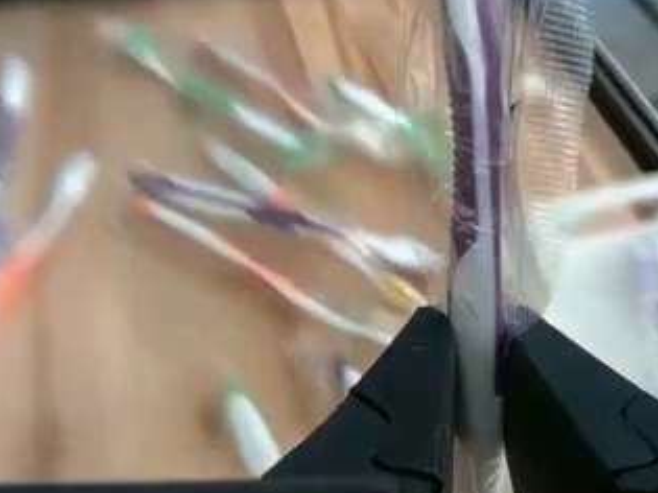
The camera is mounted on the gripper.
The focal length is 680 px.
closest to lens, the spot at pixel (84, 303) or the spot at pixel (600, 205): The spot at pixel (600, 205).
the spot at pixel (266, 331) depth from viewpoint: 13.3 inches.
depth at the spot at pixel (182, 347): 13.2 inches.
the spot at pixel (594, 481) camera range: 2.4 inches.
